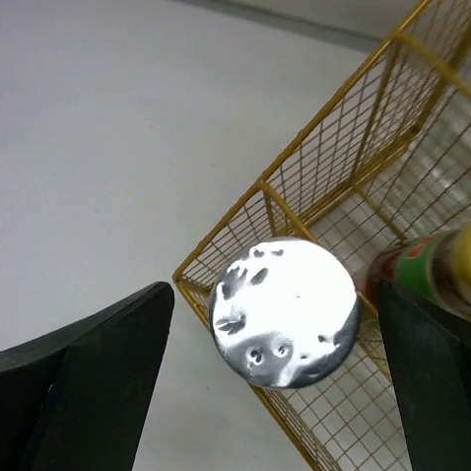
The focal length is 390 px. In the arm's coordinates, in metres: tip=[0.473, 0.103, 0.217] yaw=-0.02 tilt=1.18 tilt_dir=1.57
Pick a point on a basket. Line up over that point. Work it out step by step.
Basket: pixel (378, 172)
Spot straight below the gripper: (274, 289)
Error right in the image ≈ 0.079 m
Error up in the image ≈ 0.133 m
Image right, in the arm's axes = (cos(yaw), sin(yaw)) = (cos(-0.02), sin(-0.02)) = (1.000, -0.020)
Image up, in the arm's axes = (-sin(yaw), cos(yaw)) = (0.020, 1.000)
Move = error right × image right + error up × image up = 0.079 × (1.000, -0.020) + 0.133 × (0.020, 1.000) = (0.082, 0.131) m
Goal = tip + move = (0.473, 0.103) + (0.082, 0.131) = (0.555, 0.234) m
Length of the move = √(0.082² + 0.131²) = 0.155 m
Lined up already (within 0.02 m)? 0.155 ≥ 0.02, so no
